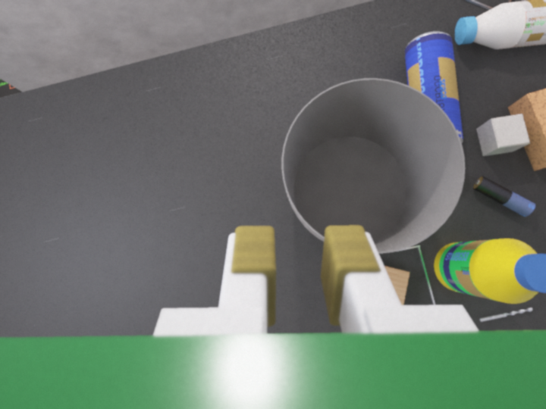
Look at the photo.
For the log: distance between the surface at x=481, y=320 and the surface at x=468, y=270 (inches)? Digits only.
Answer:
4
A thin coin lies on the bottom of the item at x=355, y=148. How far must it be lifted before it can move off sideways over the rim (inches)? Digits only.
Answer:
5
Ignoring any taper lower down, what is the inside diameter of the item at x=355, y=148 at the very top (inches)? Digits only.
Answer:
6
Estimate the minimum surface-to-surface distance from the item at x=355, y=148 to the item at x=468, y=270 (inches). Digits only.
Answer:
2
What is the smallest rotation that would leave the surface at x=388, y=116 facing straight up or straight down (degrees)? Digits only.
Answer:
86
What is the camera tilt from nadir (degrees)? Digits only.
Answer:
9
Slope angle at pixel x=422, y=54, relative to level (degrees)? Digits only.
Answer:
36
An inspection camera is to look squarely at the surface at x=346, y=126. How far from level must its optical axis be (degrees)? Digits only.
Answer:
6
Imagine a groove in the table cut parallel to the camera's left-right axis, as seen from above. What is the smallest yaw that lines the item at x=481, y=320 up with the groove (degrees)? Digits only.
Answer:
12
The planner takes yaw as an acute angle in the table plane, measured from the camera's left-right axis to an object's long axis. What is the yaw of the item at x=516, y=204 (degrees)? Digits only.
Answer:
31
